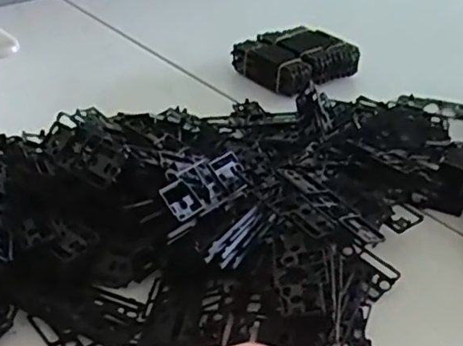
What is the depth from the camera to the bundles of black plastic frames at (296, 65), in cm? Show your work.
Edge pixels: (246, 77), (349, 42)
Actual size across the line of sight ≈ 15.6 cm
Size in the image = √((349 − 246)² + (77 − 42)²) = 109 px
Focal length ≈ 620 px
Depth = focal length × actual size / size in the image = 620 × 15.6 / 109 = 88.7 cm
